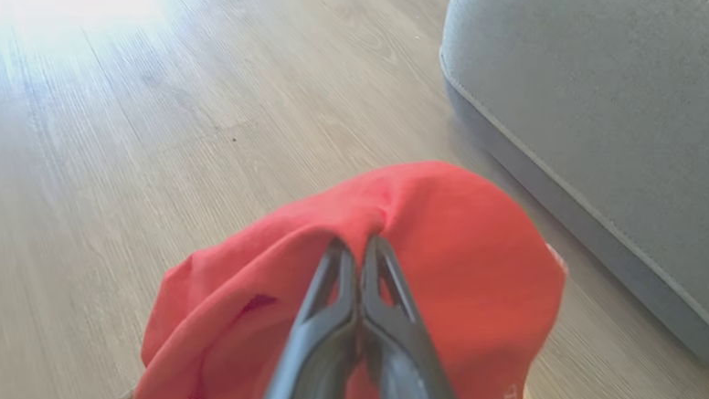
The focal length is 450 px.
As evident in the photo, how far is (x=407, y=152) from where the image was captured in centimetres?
67.4

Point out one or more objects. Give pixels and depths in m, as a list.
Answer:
- red garment [459, 263]: 0.122 m

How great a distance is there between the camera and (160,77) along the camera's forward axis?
73.8cm

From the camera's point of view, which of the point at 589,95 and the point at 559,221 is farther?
the point at 559,221

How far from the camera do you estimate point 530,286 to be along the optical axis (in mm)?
127

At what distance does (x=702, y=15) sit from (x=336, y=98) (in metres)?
0.504

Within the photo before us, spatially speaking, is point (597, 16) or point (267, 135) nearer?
point (597, 16)

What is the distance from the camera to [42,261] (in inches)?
21.25

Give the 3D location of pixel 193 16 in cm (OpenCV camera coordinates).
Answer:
(-30.1, -34.1, 83.9)

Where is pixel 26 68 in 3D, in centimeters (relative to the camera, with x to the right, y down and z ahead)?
(-53.3, -21.4, 73.2)

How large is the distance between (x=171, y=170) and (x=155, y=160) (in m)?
0.031

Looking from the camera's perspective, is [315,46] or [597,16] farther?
[315,46]

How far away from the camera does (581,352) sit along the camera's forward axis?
0.509 meters

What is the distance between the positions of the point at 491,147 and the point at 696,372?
0.364 meters

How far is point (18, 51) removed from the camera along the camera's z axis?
2.472ft

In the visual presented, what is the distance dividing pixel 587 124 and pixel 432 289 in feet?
1.301

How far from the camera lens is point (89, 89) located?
71.2 centimetres

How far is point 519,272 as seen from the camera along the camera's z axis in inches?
4.94
